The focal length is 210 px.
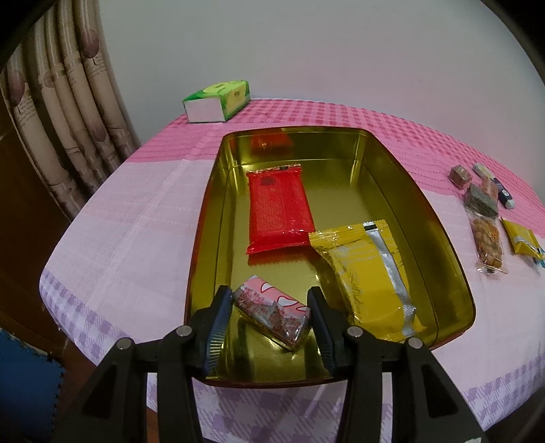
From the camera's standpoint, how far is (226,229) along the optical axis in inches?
7.27

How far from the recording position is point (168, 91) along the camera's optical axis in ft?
1.56

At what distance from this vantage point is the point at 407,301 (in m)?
0.12

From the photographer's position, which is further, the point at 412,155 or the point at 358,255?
the point at 412,155

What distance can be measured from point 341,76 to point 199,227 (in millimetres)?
469

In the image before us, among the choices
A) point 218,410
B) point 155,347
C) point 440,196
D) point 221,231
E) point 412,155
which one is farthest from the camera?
point 412,155

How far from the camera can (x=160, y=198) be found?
0.766 ft

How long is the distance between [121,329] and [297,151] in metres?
0.27

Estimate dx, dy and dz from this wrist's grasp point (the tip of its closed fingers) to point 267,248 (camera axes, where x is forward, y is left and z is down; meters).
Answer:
(0.038, 0.000, -0.024)

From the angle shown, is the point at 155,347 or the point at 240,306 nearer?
the point at 155,347

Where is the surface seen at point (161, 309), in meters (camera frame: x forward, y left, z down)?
(0.147, 0.087, 0.060)

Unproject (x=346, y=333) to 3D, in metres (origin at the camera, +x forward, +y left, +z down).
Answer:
(0.073, -0.031, 0.039)

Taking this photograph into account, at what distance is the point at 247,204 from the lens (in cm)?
21.2

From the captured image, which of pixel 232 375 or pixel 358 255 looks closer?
pixel 232 375

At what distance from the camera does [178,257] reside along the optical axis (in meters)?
0.18

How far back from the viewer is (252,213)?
189mm

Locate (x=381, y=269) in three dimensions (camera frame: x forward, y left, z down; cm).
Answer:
(13.5, -8.2, 2.5)

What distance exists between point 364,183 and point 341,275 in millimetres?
140

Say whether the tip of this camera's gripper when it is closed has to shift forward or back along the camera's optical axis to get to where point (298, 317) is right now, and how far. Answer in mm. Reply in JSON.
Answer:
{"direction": "back", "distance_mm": 24}

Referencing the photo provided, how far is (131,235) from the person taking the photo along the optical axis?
20.0 cm

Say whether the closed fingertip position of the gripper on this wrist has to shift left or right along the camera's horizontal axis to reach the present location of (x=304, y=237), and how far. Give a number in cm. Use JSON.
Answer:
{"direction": "right", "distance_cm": 2.9}

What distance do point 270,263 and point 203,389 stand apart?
0.11 meters

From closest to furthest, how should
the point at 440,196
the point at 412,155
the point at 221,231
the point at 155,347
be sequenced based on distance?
the point at 155,347 → the point at 221,231 → the point at 440,196 → the point at 412,155

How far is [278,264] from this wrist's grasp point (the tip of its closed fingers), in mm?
41

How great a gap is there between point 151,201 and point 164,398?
24.0 centimetres

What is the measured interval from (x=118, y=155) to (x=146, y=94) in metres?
0.27

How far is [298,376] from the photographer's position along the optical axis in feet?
0.38
